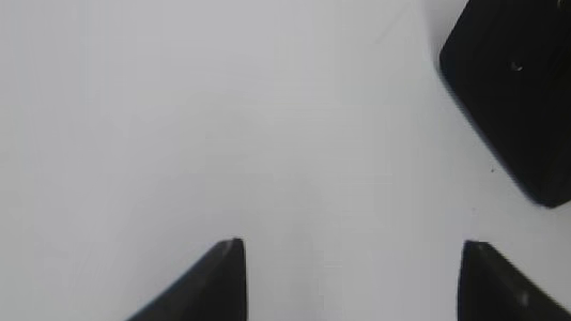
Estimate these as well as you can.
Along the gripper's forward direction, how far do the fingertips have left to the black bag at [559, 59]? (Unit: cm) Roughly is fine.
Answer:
Something like 23 centimetres.
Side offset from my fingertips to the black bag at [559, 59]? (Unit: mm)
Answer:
For the black bag at [559, 59]: 132 millimetres right.
